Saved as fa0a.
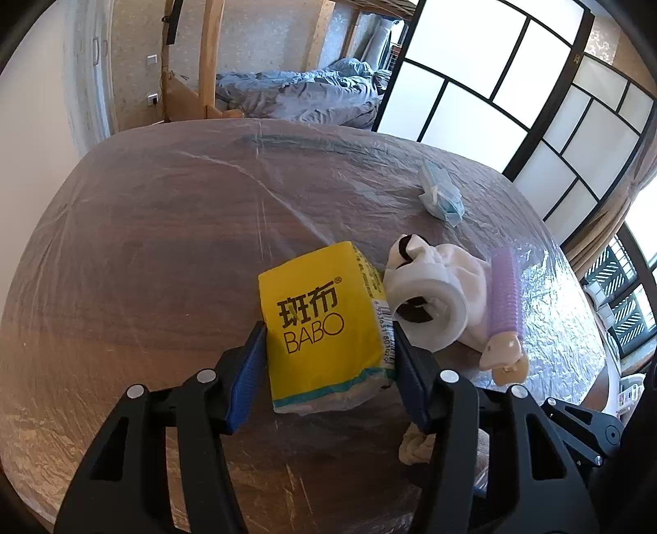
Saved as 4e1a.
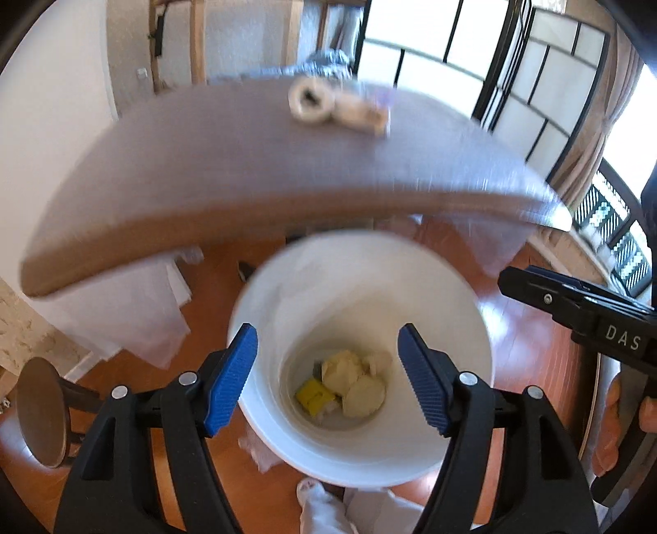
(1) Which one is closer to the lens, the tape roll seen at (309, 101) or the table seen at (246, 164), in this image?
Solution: the table
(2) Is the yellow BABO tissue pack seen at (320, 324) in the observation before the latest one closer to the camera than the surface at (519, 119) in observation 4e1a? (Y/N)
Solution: Y
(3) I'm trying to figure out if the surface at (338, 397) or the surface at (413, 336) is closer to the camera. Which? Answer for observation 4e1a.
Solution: the surface at (413, 336)
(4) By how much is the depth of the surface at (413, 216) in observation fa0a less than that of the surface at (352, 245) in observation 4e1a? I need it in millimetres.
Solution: 72 millimetres
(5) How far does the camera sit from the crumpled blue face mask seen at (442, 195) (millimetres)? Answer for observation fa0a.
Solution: 201 millimetres
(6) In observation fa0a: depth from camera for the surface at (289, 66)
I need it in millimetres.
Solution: 2134 millimetres
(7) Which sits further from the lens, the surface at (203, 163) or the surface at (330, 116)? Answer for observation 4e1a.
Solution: the surface at (330, 116)
